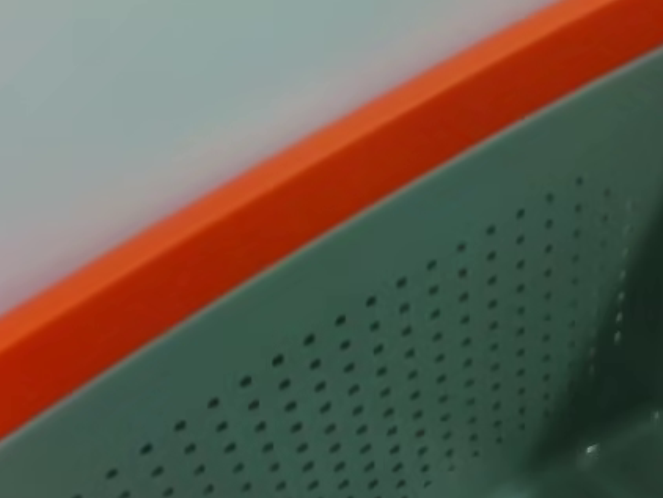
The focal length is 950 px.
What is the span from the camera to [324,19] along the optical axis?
216mm

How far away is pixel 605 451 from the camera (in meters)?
0.36

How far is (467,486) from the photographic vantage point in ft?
1.11

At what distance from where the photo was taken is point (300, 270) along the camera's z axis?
0.23m

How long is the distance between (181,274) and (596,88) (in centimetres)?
12.0

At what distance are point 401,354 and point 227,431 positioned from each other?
5.7 cm

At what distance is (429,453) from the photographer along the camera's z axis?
0.31 metres

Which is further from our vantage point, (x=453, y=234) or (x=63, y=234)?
(x=453, y=234)

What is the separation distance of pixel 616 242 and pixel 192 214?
0.494 feet

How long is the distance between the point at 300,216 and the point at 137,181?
3.8 centimetres

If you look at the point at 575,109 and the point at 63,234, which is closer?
the point at 63,234

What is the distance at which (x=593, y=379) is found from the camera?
34.3 centimetres

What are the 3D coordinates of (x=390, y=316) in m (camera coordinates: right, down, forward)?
(0.016, 0.018, 0.258)

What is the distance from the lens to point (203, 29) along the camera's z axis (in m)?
0.20

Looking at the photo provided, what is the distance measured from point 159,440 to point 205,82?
8.7 cm

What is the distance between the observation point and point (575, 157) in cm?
26.7

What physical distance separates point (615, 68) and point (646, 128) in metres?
0.03

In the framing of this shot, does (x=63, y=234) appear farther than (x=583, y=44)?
No

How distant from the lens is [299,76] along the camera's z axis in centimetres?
21.9

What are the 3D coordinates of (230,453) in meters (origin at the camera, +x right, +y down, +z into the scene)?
(-0.026, 0.054, 0.248)

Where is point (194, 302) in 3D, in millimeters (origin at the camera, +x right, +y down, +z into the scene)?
(-31, 12, 213)
